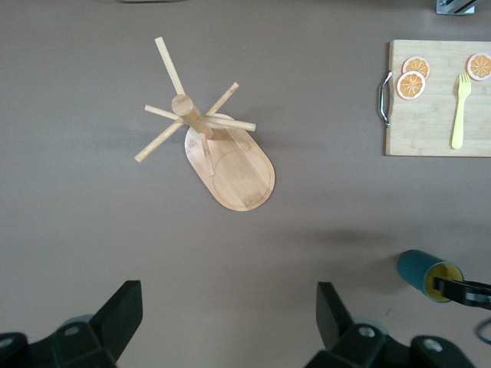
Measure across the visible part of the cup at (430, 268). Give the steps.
True size ≈ 7.3 cm
Endpoints: (418, 289), (438, 257)
Size in the image = √((438 - 418)² + (289 - 257)²) = 38 px
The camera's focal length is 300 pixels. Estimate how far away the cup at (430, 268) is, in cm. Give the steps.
Distance from the camera = focal length · true size / size in the image = 300 · 7.3 / 38 = 57.6 cm
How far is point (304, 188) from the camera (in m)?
0.64
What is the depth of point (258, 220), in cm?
63.9
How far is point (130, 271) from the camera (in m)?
0.64
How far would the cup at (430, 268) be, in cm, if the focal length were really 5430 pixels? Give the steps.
Distance from the camera = focal length · true size / size in the image = 5430 · 7.3 / 38 = 1043.1 cm
